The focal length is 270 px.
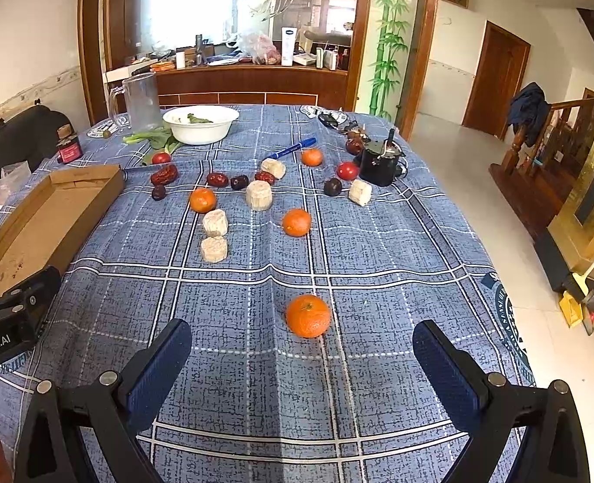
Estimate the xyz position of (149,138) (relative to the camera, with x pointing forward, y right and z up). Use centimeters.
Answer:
(48.5, -32.0, 22.2)

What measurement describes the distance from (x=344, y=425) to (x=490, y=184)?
111.66 inches

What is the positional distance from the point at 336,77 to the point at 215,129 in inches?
26.50

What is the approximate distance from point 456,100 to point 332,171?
443.3cm

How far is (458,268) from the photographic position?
261mm

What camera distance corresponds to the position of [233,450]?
140 mm

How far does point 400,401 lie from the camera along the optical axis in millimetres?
171

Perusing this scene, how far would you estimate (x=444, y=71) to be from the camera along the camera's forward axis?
306.2 cm

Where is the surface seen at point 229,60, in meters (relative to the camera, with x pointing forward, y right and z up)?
(0.910, -0.288, 0.759)

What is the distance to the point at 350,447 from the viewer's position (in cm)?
14.5

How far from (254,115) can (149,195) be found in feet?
1.177

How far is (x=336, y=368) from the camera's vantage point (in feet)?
0.638

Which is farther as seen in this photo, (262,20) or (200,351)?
(262,20)

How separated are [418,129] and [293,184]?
3.288 metres

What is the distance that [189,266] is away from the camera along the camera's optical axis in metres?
0.261

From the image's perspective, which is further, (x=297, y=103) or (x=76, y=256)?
(x=297, y=103)

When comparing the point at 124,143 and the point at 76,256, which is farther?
the point at 124,143

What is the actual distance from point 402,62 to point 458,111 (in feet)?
12.025

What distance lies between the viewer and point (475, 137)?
10.671 feet

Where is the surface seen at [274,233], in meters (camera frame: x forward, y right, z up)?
(0.304, -0.025, 0.009)

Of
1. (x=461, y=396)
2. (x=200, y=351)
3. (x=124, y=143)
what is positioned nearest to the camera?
(x=461, y=396)

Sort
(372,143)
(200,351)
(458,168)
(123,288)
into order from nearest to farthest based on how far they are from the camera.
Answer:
(200,351)
(123,288)
(372,143)
(458,168)

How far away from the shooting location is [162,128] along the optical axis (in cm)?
50.1
